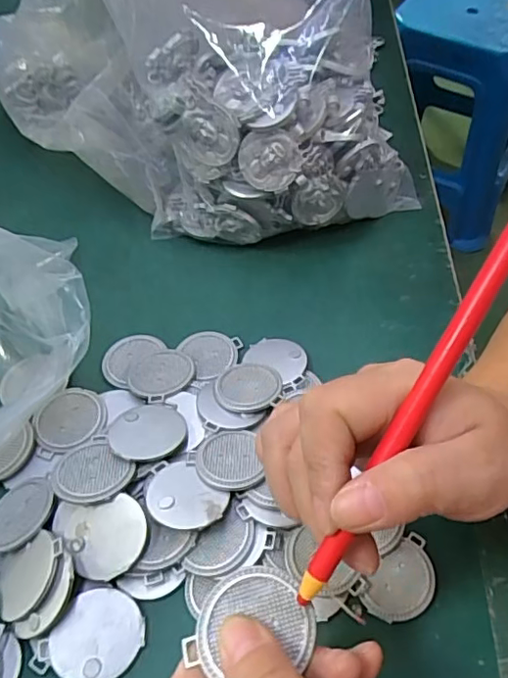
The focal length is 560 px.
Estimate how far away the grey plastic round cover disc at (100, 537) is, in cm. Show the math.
Edge pixels: (52, 530), (148, 530)
True span ≈ 4.8 cm
Apparent span = 148 − 52 = 96 px
Depth = focal length × true span / apparent span = 560 × 4.8 / 96 = 28.0 cm
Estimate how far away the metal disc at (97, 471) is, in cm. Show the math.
Edge pixels: (50, 474), (134, 473)
True span ≈ 4.4 cm
Apparent span = √((134 − 50)² + (474 − 473)²) = 84 px
Depth = focal length × true span / apparent span = 560 × 4.4 / 84 = 29.3 cm
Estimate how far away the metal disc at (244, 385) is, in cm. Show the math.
Edge pixels: (214, 388), (282, 388)
True span ≈ 4.2 cm
Apparent span = 282 − 214 = 68 px
Depth = focal length × true span / apparent span = 560 × 4.2 / 68 = 34.6 cm
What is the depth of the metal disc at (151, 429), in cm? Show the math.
Edge pixels: (107, 432), (187, 432)
True span ≈ 4.5 cm
Apparent span = 187 − 107 = 80 px
Depth = focal length × true span / apparent span = 560 × 4.5 / 80 = 31.5 cm
